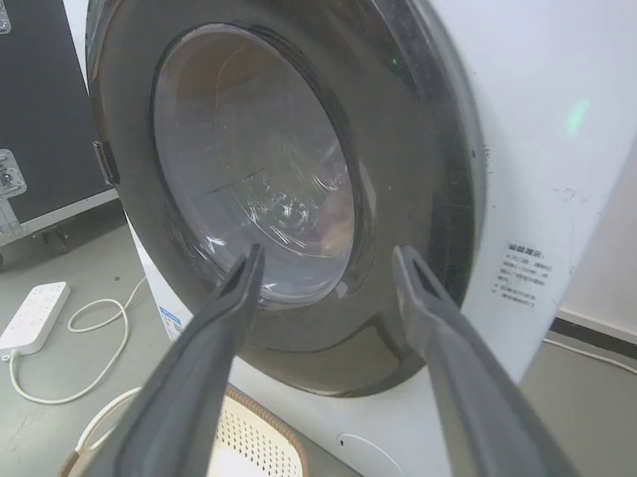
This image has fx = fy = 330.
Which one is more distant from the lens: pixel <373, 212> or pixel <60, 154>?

pixel <60, 154>

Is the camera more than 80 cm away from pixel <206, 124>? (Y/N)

N

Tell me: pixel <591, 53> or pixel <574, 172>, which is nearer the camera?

pixel <591, 53>

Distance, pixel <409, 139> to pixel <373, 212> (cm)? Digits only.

5.9

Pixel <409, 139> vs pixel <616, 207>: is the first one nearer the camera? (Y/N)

Y

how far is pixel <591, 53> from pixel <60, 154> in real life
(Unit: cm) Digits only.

122.1

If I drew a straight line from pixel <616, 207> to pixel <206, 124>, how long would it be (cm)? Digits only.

74.3

